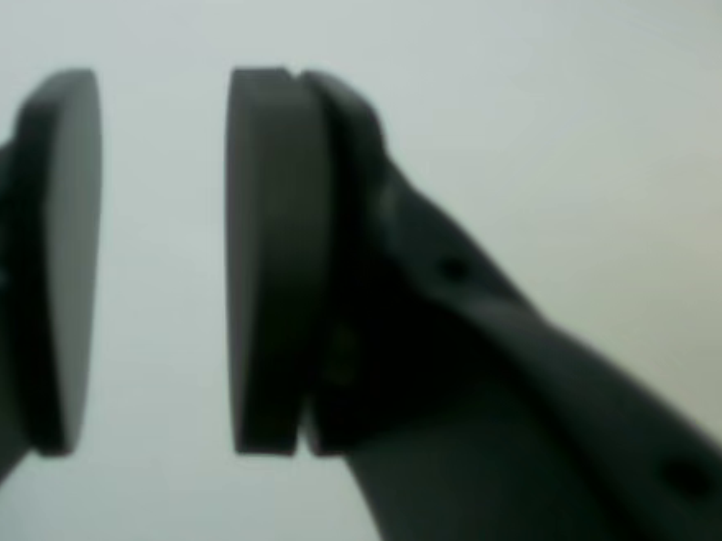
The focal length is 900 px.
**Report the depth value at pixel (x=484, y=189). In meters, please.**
about 0.217 m

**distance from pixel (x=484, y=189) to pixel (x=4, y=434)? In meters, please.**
about 0.147 m

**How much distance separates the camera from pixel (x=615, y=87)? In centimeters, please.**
about 21.7 cm

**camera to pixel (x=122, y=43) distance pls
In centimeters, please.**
about 22.4 cm

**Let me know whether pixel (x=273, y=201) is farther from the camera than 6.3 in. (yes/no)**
no

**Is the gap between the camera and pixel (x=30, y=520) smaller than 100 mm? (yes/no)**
no

